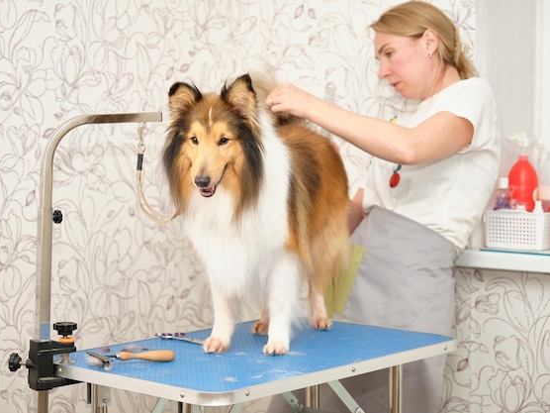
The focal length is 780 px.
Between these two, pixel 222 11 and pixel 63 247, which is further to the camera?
pixel 222 11

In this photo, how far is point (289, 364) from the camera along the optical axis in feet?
5.75

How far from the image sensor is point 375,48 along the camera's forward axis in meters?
2.55

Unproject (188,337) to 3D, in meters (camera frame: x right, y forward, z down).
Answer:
(-0.23, 2.08, 0.35)

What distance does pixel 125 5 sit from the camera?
2777 millimetres

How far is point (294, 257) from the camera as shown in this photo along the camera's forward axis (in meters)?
1.93

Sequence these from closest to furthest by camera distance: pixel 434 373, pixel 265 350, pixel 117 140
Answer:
pixel 265 350 < pixel 434 373 < pixel 117 140

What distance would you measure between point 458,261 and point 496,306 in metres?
0.20

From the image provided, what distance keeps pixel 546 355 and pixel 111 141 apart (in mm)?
1632

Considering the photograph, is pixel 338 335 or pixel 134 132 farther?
pixel 134 132

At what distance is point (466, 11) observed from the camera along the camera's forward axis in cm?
263

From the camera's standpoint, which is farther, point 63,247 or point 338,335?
point 63,247

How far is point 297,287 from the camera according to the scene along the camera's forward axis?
195 cm

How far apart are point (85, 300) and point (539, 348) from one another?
1.52 metres

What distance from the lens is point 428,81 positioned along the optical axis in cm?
248

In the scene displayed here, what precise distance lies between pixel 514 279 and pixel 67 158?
60.4 inches

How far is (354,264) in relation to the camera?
96.8 inches

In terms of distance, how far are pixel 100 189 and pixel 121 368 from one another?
3.62 feet

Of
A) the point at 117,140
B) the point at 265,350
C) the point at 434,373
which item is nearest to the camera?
the point at 265,350

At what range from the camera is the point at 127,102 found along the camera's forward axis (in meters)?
2.79

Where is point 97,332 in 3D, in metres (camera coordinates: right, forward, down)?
(-0.62, 2.70, 0.44)

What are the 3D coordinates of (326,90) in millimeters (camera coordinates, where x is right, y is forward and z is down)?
(196, 2947, -437)

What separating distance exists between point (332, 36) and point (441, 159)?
0.78 metres
